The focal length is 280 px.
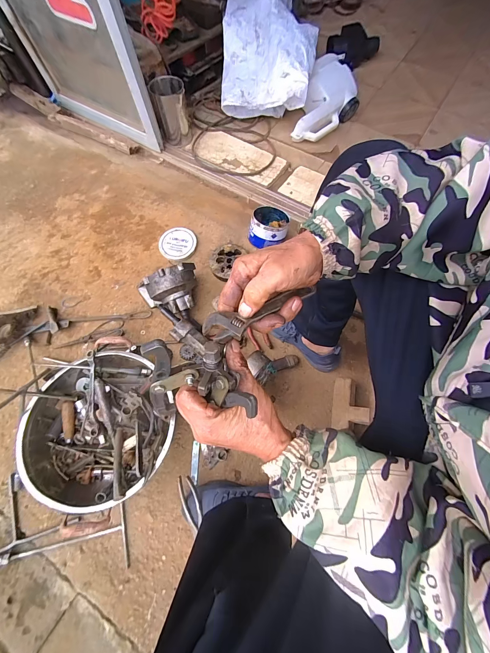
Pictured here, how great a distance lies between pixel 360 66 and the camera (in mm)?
1573

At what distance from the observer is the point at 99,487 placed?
65.2 cm

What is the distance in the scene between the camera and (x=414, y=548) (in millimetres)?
255

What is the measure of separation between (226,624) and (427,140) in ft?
5.841

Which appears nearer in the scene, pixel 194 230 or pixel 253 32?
pixel 194 230

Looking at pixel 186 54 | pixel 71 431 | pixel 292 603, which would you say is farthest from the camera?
pixel 186 54

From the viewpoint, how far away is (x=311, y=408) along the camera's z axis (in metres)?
0.748

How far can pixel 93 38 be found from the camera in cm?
102.6

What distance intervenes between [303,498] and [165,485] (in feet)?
1.755

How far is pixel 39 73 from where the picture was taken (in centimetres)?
132.2

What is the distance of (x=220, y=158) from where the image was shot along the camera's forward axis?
1235 millimetres

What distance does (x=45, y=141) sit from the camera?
1.200 metres

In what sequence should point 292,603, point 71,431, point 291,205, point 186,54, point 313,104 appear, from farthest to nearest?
point 186,54 → point 313,104 → point 291,205 → point 71,431 → point 292,603

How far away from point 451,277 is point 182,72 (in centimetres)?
172.9

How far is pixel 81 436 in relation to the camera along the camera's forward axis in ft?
2.251

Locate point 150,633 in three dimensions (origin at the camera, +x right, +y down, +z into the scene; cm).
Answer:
(-19.0, 61.9, 59.6)

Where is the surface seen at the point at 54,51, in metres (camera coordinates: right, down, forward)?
(-0.855, -1.239, 1.216)

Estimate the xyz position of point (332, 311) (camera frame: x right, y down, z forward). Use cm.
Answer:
(18.8, -3.4, 58.6)

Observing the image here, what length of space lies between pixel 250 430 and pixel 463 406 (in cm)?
19.0

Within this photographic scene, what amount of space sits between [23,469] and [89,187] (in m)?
0.988

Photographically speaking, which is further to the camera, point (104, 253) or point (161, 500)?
point (104, 253)

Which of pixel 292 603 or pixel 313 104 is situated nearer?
pixel 292 603

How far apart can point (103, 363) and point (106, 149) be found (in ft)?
3.504
